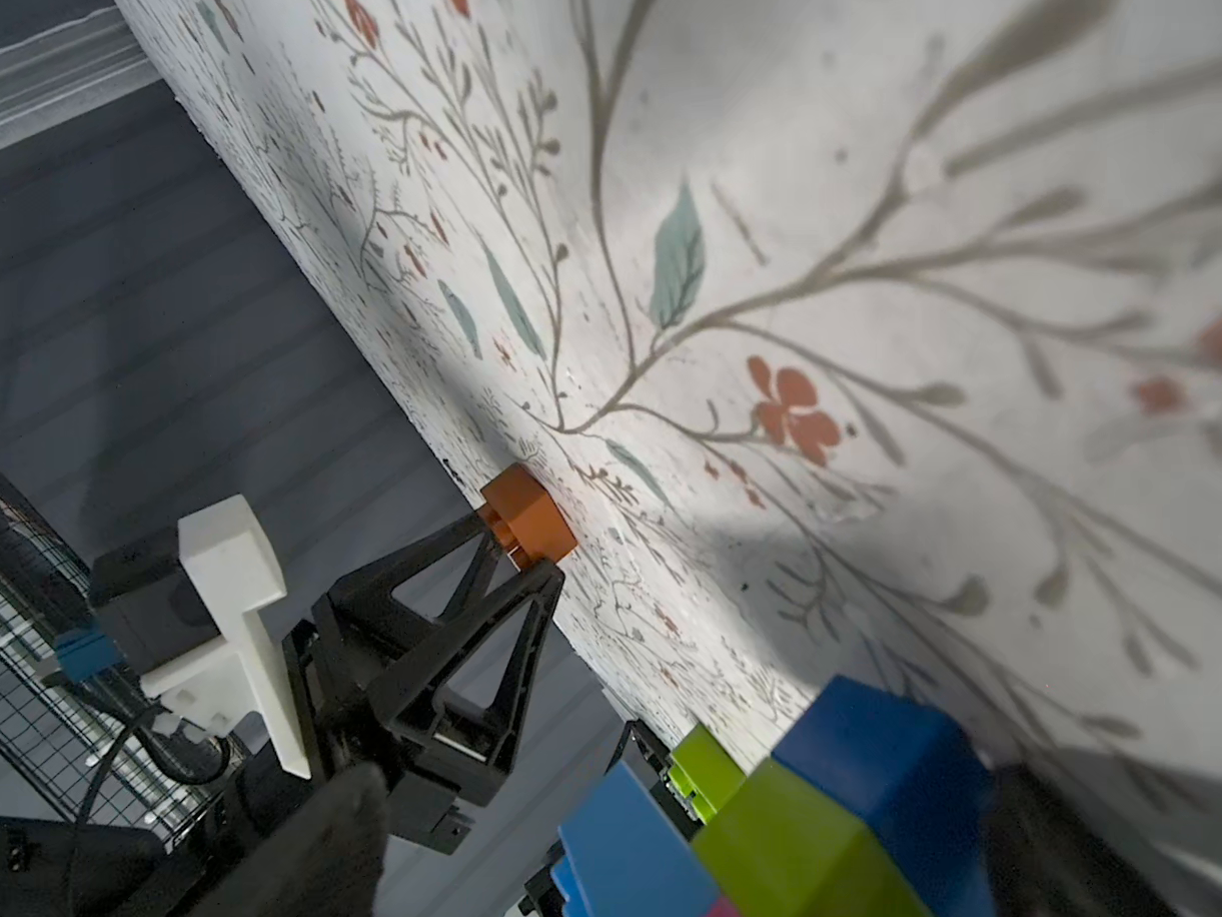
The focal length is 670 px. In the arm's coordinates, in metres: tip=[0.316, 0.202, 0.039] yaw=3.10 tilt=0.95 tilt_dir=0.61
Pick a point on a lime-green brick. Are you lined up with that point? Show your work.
Lime-green brick: at (806, 871)
Going straight down, the gripper lands at: (856, 632)
Gap right in the picture ≈ 0.015 m, after correcting for the viewing angle (in raw pixels, the point is left of the landing spot)
Gap up in the picture ≈ 0.000 m
Picture right, in the arm's axes = (cos(yaw), sin(yaw)) = (cos(3.10), sin(3.10)) = (-0.999, 0.042)
Picture up, in the arm's axes = (-sin(yaw), cos(yaw)) = (-0.042, -0.999)
Move = gap right × picture right + gap up × picture up = 0.015 × (-0.999, 0.042) + 0.000 × (-0.042, -0.999) = (-0.015, 0.001) m
New position = tip + move = (0.316, 0.202) + (-0.015, 0.001) = (0.301, 0.203) m
Distance to move = √((-0.015)² + 0.001²) = 0.015 m
Lined up (within 0.02 m)? 0.015 < 0.02, so yes
